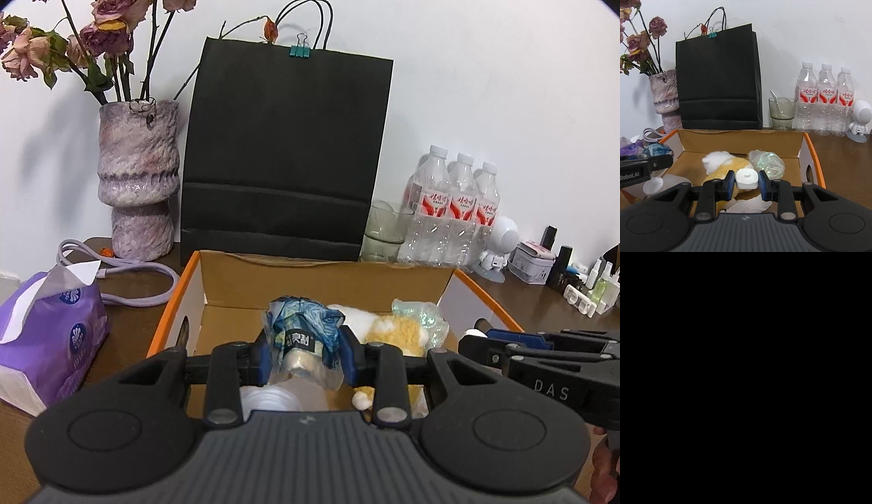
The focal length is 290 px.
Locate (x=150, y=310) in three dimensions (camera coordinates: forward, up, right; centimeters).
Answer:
(30.1, -5.9, -18.5)

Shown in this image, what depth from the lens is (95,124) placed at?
383 mm

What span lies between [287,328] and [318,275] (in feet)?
0.64

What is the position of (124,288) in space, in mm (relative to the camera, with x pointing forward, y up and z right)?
(326, -37, -243)

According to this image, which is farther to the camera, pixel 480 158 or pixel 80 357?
pixel 480 158

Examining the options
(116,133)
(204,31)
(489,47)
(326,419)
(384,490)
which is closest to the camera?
(384,490)

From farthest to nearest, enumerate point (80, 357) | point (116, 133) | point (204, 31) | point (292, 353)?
point (204, 31)
point (116, 133)
point (80, 357)
point (292, 353)

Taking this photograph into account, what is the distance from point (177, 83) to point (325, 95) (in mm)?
256

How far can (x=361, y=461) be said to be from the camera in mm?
45

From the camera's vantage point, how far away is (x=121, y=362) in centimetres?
22.3

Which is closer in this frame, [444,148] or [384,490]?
[384,490]

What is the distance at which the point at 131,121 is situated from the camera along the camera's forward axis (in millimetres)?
291

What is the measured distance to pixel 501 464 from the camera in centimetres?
3.6

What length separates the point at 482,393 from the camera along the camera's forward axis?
0.06 metres

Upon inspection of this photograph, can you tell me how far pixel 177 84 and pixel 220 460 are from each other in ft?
1.66

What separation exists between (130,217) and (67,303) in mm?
204

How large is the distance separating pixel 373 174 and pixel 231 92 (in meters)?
0.21

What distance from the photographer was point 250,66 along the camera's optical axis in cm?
30.1

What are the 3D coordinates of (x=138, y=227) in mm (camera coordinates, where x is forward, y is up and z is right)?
(370, 48, -248)

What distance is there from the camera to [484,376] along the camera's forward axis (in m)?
0.07

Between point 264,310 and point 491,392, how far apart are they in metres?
0.30

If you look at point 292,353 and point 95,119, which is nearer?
point 292,353

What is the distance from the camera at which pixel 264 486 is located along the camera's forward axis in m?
0.04
